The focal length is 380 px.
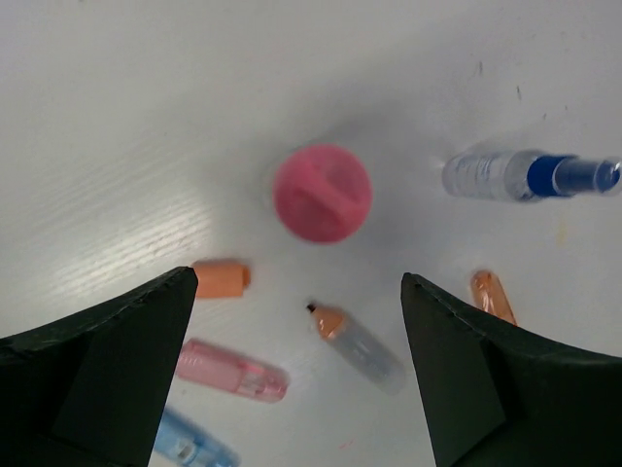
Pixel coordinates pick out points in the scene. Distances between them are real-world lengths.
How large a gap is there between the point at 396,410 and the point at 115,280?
243mm

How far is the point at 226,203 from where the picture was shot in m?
0.272

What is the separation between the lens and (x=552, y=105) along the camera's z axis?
11.56 inches

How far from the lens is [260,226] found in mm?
277

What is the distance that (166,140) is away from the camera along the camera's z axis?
10.23 inches

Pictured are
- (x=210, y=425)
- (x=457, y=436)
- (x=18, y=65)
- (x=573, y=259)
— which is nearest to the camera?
(x=457, y=436)

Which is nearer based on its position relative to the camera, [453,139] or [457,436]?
[457,436]

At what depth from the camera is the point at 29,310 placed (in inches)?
10.41

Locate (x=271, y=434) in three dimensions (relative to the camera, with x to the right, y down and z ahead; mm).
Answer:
(-32, 158, 304)

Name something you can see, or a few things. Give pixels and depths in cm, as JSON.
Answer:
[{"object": "upright pink-capped bottle", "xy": [322, 193], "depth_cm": 14.9}]

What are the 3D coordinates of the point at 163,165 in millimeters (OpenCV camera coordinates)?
(-101, -49, 262)

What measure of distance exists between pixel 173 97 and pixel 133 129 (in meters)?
0.035

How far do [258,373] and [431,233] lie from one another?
170 millimetres

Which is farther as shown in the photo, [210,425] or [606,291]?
[606,291]

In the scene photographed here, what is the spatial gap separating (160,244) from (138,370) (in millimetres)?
177

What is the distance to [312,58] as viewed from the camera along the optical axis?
0.265 m

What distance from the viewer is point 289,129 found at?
0.885 ft

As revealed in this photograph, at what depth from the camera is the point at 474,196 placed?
262mm
